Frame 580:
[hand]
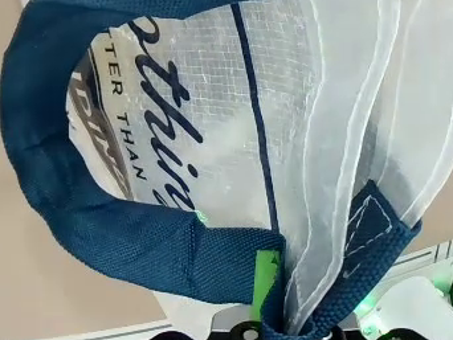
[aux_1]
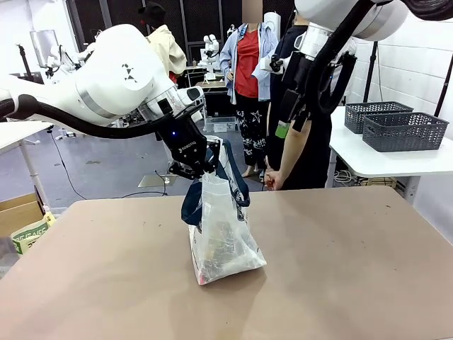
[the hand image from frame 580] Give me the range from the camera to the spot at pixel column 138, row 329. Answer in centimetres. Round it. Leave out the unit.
45
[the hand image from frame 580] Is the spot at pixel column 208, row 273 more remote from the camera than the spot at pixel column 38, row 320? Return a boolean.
False
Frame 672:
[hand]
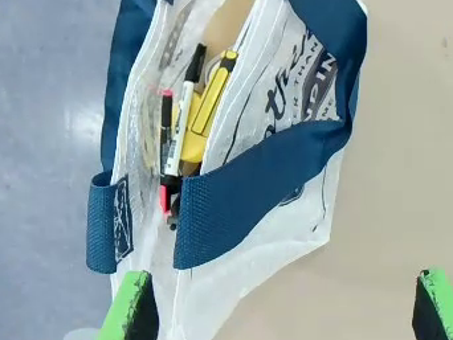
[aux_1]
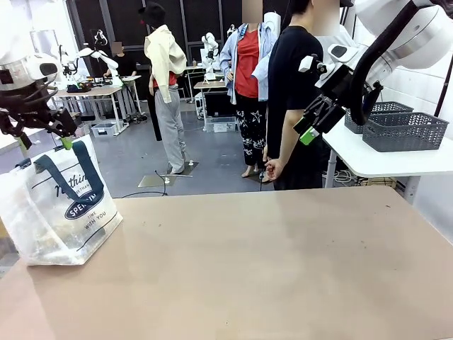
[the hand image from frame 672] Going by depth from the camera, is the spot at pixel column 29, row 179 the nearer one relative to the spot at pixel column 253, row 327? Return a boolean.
False
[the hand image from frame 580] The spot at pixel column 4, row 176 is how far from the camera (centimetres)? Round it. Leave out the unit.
34
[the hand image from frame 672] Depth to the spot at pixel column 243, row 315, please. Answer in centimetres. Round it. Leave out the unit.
49
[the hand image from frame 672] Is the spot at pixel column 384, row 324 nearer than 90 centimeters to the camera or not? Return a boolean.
True
